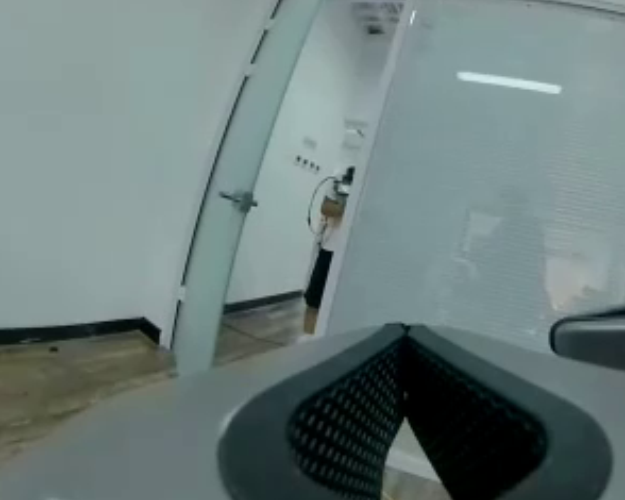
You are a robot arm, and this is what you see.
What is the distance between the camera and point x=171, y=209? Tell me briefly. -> Measured from the camera, point x=171, y=209 is 6.2 feet away.
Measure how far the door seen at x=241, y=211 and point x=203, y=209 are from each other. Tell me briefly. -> The segment joining the door seen at x=241, y=211 and point x=203, y=209 has a length of 2.8 feet.
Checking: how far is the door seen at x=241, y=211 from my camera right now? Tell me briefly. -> Measured from the camera, the door seen at x=241, y=211 is 3.7 feet away.
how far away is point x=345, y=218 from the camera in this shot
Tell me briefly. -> The range from the camera to point x=345, y=218 is 4.7 feet.
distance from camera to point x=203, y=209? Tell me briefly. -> The depth of point x=203, y=209 is 6.1 feet.
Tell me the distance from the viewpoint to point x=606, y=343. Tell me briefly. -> From the lens, point x=606, y=343 is about 0.4 feet away.
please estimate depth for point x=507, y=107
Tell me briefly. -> Relative to the camera, point x=507, y=107 sits at a depth of 3.6 feet.
